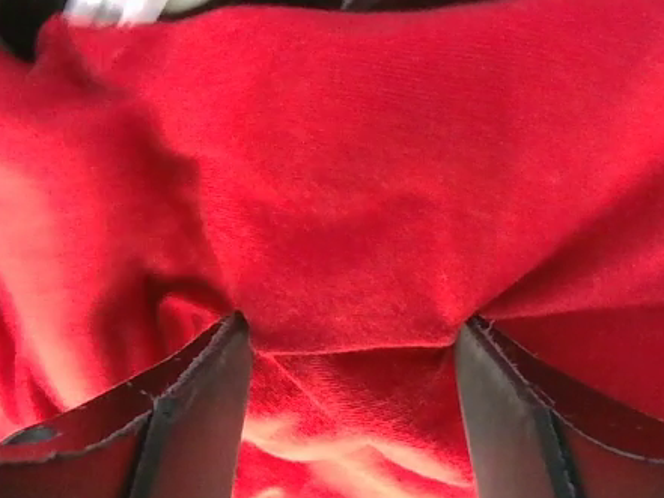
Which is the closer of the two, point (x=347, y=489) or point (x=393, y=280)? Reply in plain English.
Point (x=393, y=280) is nearer.
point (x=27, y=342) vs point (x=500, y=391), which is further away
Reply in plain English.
Point (x=27, y=342) sits farther back.
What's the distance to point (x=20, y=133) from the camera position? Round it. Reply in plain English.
Maybe 12cm.
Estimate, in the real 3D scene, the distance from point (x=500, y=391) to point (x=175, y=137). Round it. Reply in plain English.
The distance is about 8cm.
